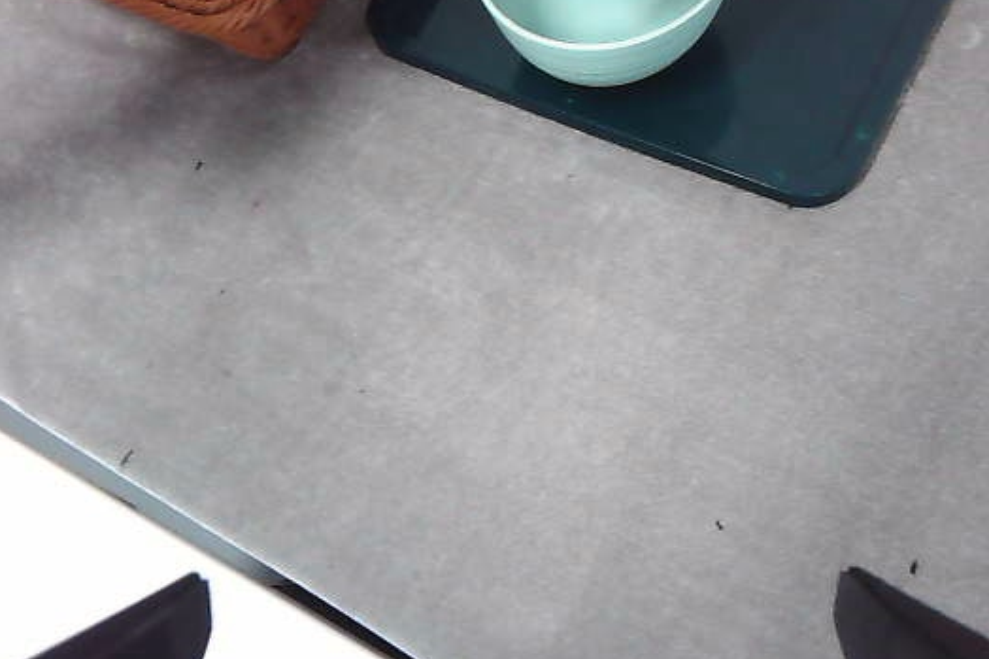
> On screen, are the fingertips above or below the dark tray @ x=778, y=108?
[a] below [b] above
[a] below
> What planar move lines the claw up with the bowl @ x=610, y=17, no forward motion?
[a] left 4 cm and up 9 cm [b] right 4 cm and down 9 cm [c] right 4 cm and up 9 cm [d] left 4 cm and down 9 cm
[c] right 4 cm and up 9 cm
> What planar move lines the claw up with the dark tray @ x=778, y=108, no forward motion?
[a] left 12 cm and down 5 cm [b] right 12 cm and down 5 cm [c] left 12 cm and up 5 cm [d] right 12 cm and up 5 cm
[d] right 12 cm and up 5 cm
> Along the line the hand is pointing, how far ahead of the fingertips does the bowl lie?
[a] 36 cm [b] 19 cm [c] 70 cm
[a] 36 cm
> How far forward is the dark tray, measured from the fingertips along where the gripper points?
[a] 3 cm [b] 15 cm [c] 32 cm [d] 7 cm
[c] 32 cm
